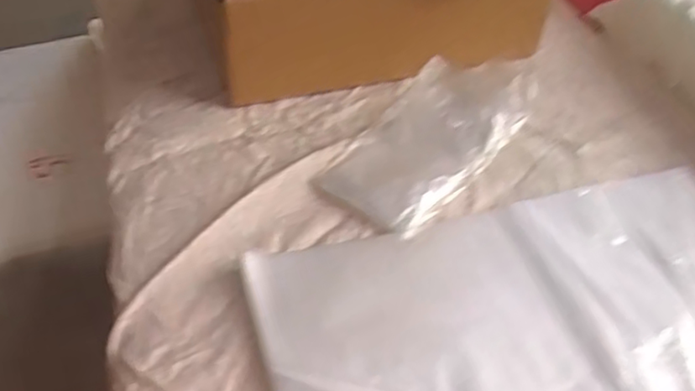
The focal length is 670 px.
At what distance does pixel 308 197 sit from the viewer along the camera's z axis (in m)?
0.428

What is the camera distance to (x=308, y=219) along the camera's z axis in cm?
41.9

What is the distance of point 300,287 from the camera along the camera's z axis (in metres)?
0.376

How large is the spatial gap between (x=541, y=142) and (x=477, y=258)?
0.408 feet

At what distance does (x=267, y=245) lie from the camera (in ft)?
1.302

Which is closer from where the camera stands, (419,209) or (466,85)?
(419,209)

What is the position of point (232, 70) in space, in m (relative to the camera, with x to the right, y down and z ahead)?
(-0.085, -0.092, 0.492)

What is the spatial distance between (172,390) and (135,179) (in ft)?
0.542

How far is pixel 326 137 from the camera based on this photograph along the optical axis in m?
0.465

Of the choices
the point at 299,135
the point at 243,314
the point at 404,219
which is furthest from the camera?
the point at 299,135

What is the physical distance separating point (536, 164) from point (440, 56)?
0.109 metres

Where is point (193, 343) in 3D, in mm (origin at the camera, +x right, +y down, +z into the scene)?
(-83, 80, 359)

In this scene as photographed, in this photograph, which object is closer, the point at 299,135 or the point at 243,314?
the point at 243,314

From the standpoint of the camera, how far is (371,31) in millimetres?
483

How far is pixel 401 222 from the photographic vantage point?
1.342ft

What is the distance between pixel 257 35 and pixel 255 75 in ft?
0.108

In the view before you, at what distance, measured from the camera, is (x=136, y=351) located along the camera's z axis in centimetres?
36.1

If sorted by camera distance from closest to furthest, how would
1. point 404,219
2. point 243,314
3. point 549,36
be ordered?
point 243,314 < point 404,219 < point 549,36

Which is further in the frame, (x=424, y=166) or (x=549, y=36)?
(x=549, y=36)

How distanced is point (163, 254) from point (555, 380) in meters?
0.233

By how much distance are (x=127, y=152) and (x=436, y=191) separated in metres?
0.218

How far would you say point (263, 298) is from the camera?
369 millimetres

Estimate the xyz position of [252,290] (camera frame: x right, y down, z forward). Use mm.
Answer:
(-53, 53, 373)
